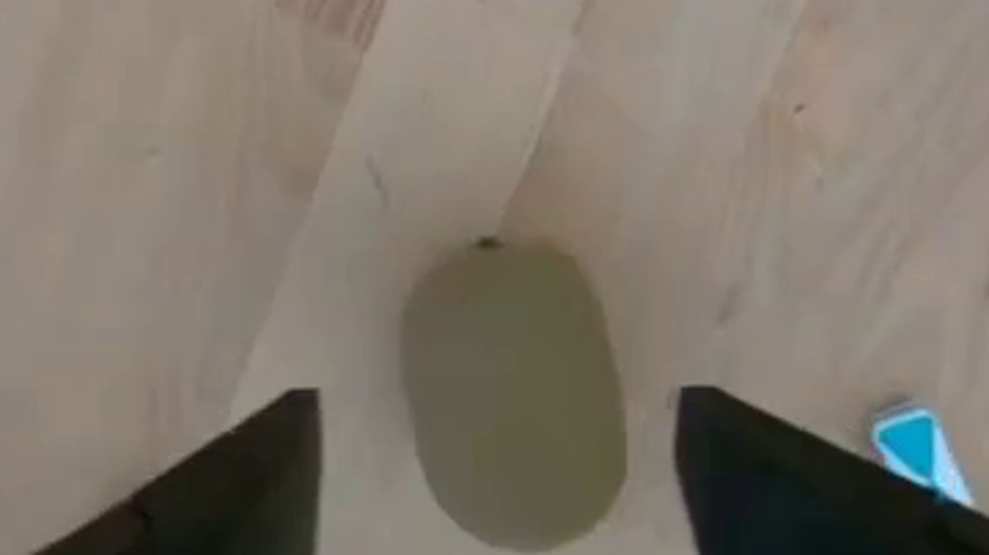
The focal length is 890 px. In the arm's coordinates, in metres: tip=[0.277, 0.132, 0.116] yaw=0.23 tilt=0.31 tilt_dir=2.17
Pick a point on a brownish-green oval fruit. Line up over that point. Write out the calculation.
Brownish-green oval fruit: at (512, 377)
Where the gripper would land: (501, 326)
Error right in the picture ≈ 0.003 m
Error up in the picture ≈ -0.011 m
Picture right, in the arm's axes = (cos(yaw), sin(yaw)) = (cos(0.23), sin(0.23)) = (0.974, 0.228)
Picture up, in the arm's axes = (-sin(yaw), cos(yaw)) = (-0.228, 0.974)
Move = error right · picture right + error up · picture up = 0.003 · (0.974, 0.228) + (-0.011) · (-0.228, 0.974) = (0.005, -0.010) m
Target = tip + move = (0.277, 0.132) + (0.005, -0.010) = (0.282, 0.122) m
Distance to move = √(0.005² + (-0.010)²) = 0.011 m
Lined up already (within 0.02 m)? 0.011 < 0.02, so yes
